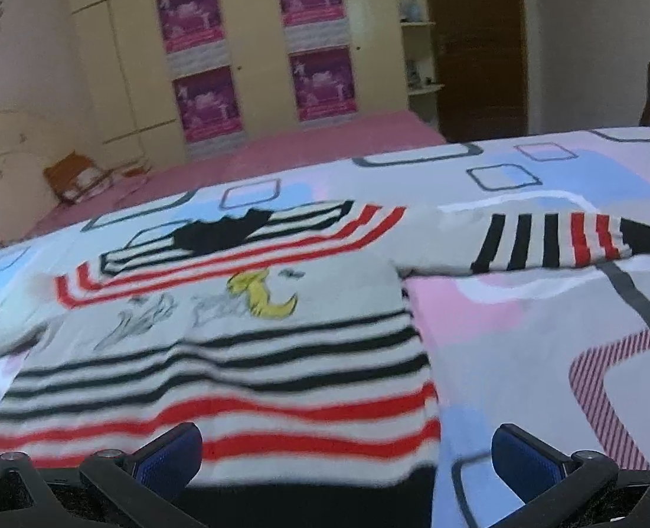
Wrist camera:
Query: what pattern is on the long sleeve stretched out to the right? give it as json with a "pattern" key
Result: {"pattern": "black and red stripes"}
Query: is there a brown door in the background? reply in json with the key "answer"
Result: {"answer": "yes"}
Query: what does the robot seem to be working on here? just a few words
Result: folding or flattening a shirt
Query: Tell me how far into the scene the bed at column 644, row 326 sits, measured from the camera.
Result: roughly 0.28 metres
